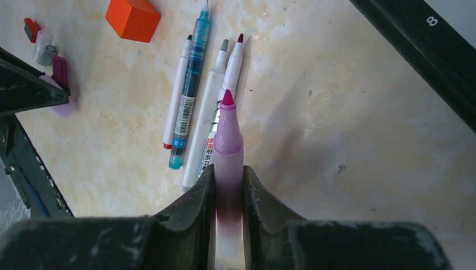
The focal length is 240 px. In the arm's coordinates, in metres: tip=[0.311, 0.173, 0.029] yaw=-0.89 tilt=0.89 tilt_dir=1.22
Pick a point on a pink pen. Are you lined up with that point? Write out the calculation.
Pink pen: pixel (227, 154)
Going straight down, the gripper lands at: (245, 164)
Error right in the picture ~ 0.020 m (measured in the arm's xy plane; from this camera angle, the point appears left of the landing spot)
Error up in the picture ~ 0.018 m
Picture right, in the arm's axes = (cos(yaw), sin(yaw)) = (cos(-0.89), sin(-0.89)) = (0.629, -0.777)
Picture up, in the arm's axes = (-sin(yaw), cos(yaw)) = (0.777, 0.629)
Move = error right * picture right + error up * picture up = 0.020 * (0.629, -0.777) + 0.018 * (0.777, 0.629) = (0.027, -0.004) m
New position = tip + move = (0.311, 0.173) + (0.027, -0.004) = (0.338, 0.169) m
Distance to move = sqrt(0.027**2 + (-0.004)**2) = 0.027 m
Lined up (within 0.02 m)? 0.027 >= 0.02, so no
